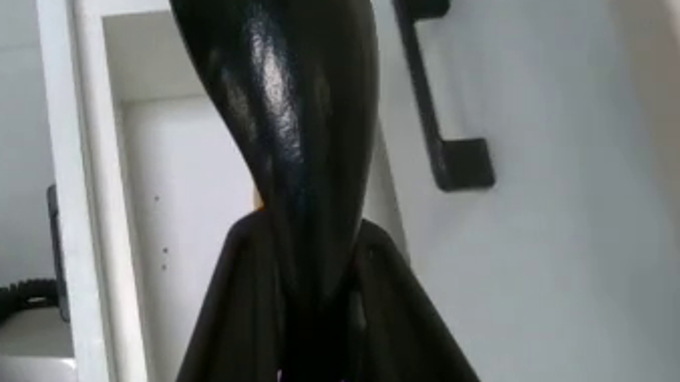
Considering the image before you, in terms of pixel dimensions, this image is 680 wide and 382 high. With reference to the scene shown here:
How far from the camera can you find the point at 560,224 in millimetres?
233

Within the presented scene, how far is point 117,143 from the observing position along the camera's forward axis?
16.45 inches

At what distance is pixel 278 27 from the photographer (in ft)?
0.333

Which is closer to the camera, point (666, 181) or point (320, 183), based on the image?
point (320, 183)

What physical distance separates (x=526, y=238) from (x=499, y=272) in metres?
0.029

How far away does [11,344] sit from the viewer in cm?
61.2

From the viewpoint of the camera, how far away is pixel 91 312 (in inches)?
13.59

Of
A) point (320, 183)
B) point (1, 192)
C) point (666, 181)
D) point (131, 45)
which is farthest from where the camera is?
point (1, 192)

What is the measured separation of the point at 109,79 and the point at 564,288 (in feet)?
1.074

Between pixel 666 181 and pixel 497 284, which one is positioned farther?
pixel 497 284

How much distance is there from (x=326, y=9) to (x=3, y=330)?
0.639 m

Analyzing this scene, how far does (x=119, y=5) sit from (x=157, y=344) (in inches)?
10.22

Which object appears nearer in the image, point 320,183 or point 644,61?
point 320,183

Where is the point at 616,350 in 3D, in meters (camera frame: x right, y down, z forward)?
(0.085, 0.050, 0.209)

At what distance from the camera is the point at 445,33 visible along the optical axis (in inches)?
11.86

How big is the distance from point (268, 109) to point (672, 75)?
10.4 cm

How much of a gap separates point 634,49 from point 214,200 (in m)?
0.415

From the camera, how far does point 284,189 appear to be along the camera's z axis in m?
0.101

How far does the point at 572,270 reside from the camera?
229 millimetres

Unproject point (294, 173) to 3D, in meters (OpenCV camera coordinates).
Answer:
(-0.007, -0.002, 0.101)

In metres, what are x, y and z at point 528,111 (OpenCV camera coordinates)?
(0.066, -0.027, 0.245)

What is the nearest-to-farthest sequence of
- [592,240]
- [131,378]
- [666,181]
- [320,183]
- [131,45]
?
[320,183]
[666,181]
[592,240]
[131,378]
[131,45]

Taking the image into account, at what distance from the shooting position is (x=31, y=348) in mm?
613
